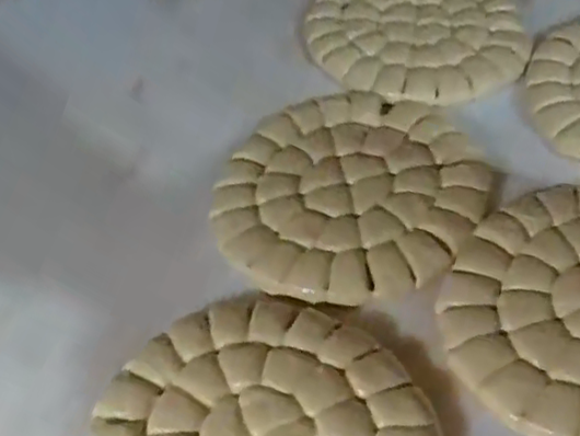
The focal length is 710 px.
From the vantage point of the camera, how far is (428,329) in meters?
0.631

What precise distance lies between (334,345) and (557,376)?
19.6 centimetres

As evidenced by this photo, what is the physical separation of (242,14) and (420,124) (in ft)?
1.686

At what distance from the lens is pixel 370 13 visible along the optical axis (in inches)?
37.87

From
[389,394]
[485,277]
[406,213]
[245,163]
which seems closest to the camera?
[389,394]

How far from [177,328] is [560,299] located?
13.85 inches

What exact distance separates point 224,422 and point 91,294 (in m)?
0.275

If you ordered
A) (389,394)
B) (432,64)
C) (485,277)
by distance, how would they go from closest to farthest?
(389,394) < (485,277) < (432,64)

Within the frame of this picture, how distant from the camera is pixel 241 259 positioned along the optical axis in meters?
0.719

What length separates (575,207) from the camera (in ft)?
2.225

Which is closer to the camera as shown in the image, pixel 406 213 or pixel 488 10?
pixel 406 213

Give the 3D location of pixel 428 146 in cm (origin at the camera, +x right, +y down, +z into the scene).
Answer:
(15.3, -7.9, 77.6)

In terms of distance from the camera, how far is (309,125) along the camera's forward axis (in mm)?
833

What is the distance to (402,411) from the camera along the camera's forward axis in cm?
56.1

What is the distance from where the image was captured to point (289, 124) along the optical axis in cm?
83.3

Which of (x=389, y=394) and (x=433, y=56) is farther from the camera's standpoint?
(x=433, y=56)

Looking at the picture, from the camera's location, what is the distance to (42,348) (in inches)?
28.86

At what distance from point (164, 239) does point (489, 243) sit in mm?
348

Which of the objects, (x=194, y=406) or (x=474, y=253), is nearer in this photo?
(x=194, y=406)

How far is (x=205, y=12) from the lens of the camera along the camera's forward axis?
4.187ft

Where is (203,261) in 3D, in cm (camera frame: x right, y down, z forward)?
(-9.3, 4.8, 79.0)

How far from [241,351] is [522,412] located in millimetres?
249

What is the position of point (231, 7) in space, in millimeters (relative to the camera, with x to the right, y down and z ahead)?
(-91, -342, 1214)
